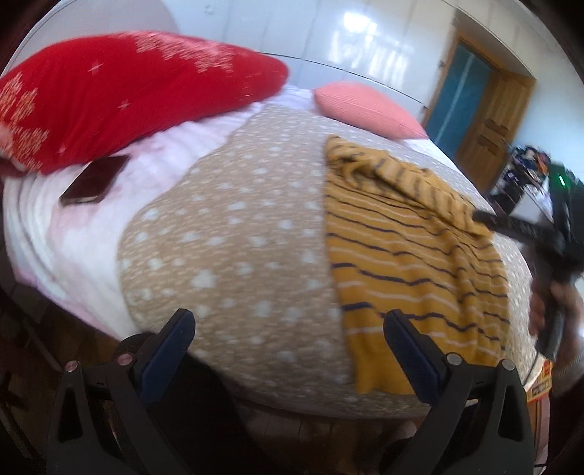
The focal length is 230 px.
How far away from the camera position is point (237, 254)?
0.201m

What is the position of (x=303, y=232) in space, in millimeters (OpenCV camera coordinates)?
(15, -13, 239)

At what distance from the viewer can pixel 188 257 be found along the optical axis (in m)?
0.190

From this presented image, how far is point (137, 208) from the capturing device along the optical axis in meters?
0.209

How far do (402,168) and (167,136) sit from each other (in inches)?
18.45

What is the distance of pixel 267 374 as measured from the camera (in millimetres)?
194

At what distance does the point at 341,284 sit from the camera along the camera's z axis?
0.194m

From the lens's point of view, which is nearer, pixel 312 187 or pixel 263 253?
pixel 263 253

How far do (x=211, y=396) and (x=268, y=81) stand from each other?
32.58 inches

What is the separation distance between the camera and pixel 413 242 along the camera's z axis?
0.268 m

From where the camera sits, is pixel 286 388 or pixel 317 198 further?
pixel 317 198

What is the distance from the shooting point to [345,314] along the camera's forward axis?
0.181m

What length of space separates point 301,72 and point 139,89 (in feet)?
6.690

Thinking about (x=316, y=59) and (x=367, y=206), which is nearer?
(x=367, y=206)

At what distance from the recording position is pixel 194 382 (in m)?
0.195

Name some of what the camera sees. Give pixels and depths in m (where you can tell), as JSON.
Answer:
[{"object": "dark phone", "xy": [95, 179]}, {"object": "tan spotted quilt", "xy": [226, 234], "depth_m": 0.212}, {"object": "red pillow", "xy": [120, 95]}, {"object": "pink pillow", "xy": [365, 109], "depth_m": 0.599}, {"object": "wooden door", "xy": [493, 120]}]

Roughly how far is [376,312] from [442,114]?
3.519 m

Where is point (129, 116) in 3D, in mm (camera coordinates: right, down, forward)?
(-278, -223, 268)
